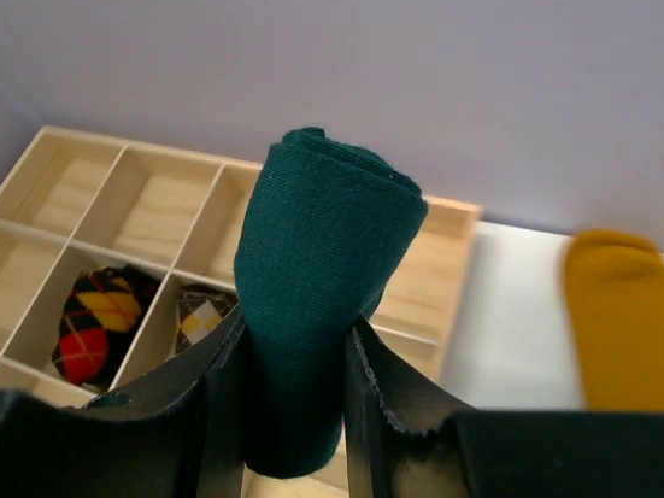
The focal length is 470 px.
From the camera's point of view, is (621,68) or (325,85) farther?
(325,85)

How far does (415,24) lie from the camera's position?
0.869ft

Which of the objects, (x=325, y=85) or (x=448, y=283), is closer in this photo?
(x=325, y=85)

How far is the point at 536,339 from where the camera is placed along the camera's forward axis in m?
0.354

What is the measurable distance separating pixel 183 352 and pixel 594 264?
13.78 inches

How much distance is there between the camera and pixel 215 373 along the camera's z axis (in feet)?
0.295

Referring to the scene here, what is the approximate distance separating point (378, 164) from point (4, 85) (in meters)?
0.511

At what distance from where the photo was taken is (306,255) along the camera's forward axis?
0.116 meters

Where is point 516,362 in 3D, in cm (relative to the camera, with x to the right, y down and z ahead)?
(13.6, 8.4, 34.9)

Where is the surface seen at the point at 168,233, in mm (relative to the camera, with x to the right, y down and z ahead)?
(-157, -15, 448)

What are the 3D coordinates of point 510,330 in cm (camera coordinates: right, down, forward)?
(13.6, 6.3, 36.0)

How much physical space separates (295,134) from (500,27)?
0.606ft

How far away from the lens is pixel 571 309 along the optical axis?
0.356 meters

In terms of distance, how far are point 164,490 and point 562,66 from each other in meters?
0.280

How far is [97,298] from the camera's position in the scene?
0.365m

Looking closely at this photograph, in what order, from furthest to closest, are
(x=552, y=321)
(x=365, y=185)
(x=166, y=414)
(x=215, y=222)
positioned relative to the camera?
1. (x=215, y=222)
2. (x=552, y=321)
3. (x=365, y=185)
4. (x=166, y=414)

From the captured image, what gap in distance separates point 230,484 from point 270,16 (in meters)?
0.269

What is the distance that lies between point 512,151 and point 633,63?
3.70 inches

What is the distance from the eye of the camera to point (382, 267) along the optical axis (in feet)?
0.404

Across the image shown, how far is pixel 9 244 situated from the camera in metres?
0.464

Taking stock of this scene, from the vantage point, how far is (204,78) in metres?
0.366

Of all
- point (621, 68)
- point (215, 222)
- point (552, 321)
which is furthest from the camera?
point (215, 222)
